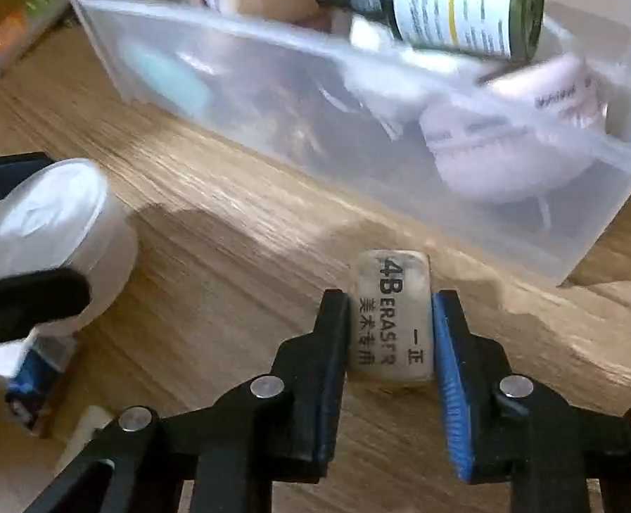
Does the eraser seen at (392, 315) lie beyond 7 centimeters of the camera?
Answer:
Yes
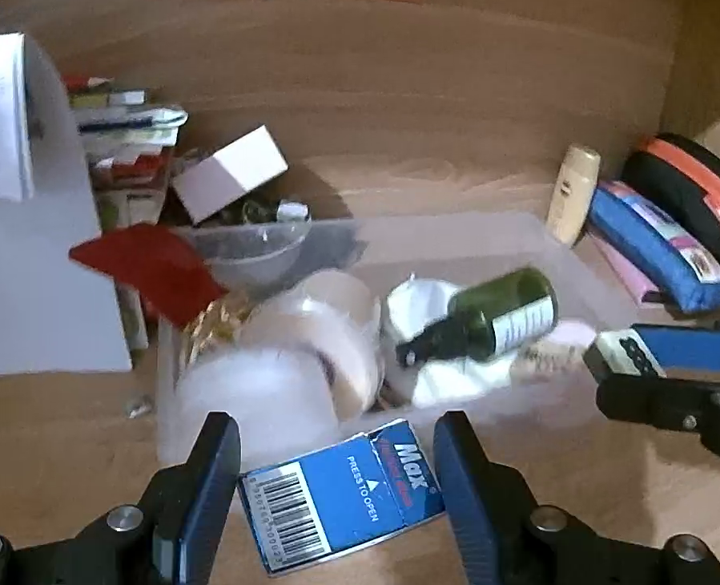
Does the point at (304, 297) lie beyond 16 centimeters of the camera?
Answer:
Yes
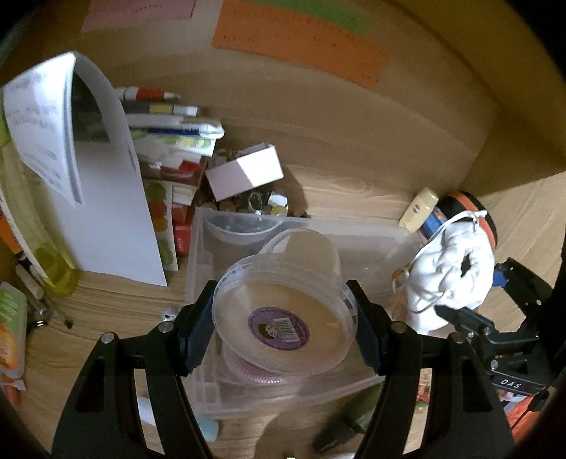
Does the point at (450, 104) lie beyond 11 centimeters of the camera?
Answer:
Yes
